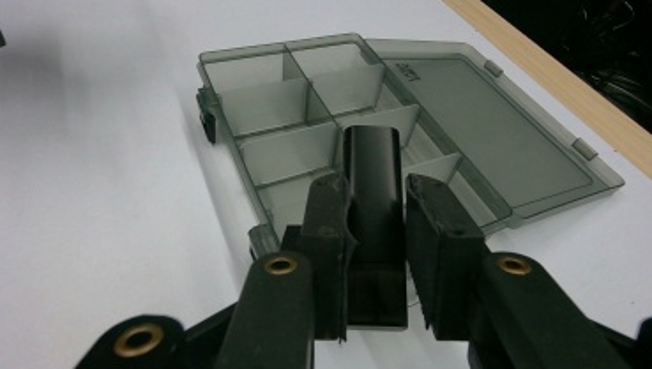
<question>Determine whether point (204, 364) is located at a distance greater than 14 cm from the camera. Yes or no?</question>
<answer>No.</answer>
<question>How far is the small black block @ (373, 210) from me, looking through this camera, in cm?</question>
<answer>About 9.0 cm.</answer>
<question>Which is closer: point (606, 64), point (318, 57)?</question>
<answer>Point (318, 57).</answer>
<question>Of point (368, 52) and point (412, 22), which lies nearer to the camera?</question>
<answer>Point (368, 52).</answer>
